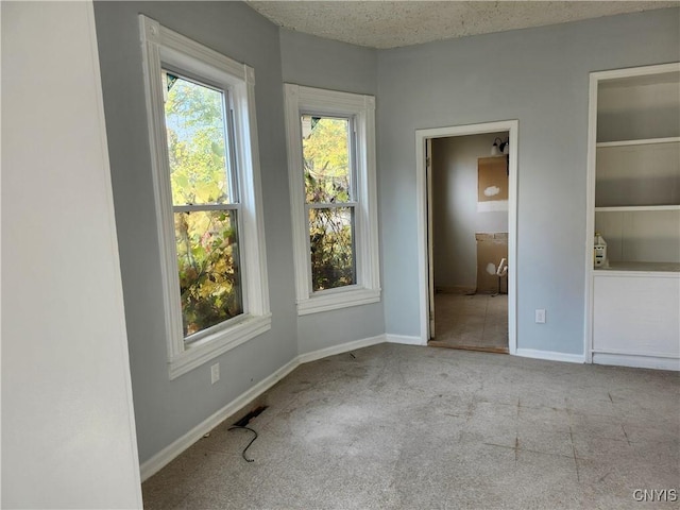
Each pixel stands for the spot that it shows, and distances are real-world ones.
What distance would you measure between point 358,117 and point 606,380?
2.90 m

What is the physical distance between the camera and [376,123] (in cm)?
381

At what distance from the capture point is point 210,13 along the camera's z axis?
8.29 ft

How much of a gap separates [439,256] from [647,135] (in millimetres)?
3335

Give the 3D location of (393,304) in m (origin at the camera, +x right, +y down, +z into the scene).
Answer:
(0.52, 0.48, 4.02)

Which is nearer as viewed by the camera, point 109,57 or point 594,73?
point 109,57

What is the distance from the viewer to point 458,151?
605 centimetres

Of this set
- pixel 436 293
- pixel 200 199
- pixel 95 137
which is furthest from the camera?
pixel 436 293

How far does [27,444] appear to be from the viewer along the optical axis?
0.80 meters

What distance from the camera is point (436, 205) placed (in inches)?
248

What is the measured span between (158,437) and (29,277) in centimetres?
171

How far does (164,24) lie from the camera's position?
7.22ft

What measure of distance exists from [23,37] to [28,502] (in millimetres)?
902

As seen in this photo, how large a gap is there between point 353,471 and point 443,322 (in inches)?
110

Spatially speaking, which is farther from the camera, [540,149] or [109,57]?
[540,149]

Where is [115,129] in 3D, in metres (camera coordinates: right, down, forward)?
(-1.05, -0.59, 1.93)

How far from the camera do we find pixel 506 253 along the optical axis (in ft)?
19.6

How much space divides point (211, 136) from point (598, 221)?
322 cm

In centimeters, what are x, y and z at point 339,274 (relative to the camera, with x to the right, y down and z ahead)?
(0, 18, 387)

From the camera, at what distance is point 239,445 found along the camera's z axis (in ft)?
7.79

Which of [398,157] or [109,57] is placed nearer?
[109,57]

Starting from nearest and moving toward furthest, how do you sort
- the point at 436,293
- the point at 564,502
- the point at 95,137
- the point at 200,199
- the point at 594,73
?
the point at 95,137
the point at 564,502
the point at 200,199
the point at 594,73
the point at 436,293

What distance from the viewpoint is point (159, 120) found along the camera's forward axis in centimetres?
217
